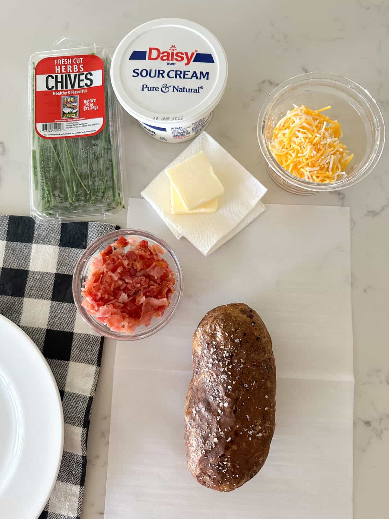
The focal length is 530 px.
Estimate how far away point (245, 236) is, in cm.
54.3
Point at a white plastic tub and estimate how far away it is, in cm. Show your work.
Position in the image: (170, 77)
Endpoints: (160, 19), (179, 141)
Span in the image = √((179 - 160)² + (141 - 19)²) = 123 px
Actual span ≈ 11.5 cm
Depth = focal length · actual span / span in the image = 530 · 11.5 / 123 = 49.6 cm
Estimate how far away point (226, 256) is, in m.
0.541
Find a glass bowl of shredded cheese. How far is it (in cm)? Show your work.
Position in the image: (320, 133)
Endpoints: (260, 143), (383, 122)
Span in the image = √((383 - 260)² + (143 - 122)²) = 125 px
Actual span ≈ 12.2 cm
Depth = focal length · actual span / span in the image = 530 · 12.2 / 125 = 51.7 cm
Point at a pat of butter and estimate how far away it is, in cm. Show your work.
Position in the image: (195, 181)
Endpoints: (183, 161), (207, 203)
Span in the image = √((207 - 183)² + (203 - 161)²) = 48 px
Actual span ≈ 4.7 cm
Depth = focal length · actual span / span in the image = 530 · 4.7 / 48 = 51.9 cm
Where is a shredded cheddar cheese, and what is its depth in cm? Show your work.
Position in the image: (310, 145)
Endpoints: (282, 118), (343, 176)
Span in the image = √((343 - 282)² + (176 - 118)²) = 84 px
Actual span ≈ 7.9 cm
Depth = focal length · actual span / span in the image = 530 · 7.9 / 84 = 49.8 cm
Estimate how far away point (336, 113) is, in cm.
53.7
